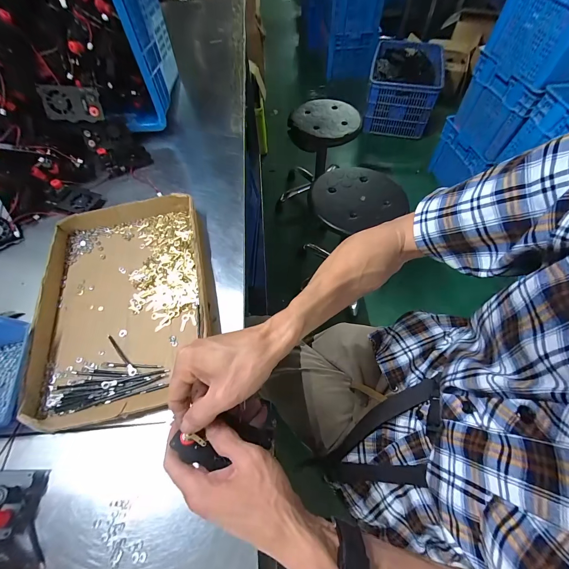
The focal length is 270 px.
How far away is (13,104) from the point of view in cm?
49.4

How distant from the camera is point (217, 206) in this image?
0.507m

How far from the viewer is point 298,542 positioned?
8.48 inches

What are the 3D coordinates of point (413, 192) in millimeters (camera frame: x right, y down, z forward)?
(732, -520, 1557)

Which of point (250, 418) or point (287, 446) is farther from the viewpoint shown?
point (287, 446)

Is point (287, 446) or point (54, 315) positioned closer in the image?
point (54, 315)

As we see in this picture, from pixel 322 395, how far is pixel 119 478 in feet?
1.000

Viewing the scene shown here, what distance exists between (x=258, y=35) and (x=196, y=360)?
8.855ft

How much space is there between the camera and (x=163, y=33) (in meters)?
0.663

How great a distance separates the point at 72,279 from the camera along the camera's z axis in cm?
42.8

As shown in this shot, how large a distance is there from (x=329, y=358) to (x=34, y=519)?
1.430ft

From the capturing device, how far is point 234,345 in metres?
0.258

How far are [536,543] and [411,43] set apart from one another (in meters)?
2.498

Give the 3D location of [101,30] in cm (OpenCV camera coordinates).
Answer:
(-33.4, -46.5, 50.2)

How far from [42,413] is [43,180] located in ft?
1.428

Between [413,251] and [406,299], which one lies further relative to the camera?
[406,299]

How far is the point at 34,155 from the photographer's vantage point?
0.496 meters

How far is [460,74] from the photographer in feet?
6.102

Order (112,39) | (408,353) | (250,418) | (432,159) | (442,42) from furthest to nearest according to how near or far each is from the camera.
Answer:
(442,42) → (432,159) → (112,39) → (408,353) → (250,418)

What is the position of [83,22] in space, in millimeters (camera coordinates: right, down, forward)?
(-349, -455, 477)

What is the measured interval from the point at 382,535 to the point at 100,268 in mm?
599

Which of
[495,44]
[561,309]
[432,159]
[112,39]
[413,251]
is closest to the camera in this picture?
[561,309]

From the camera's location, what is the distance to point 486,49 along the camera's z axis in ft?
3.587
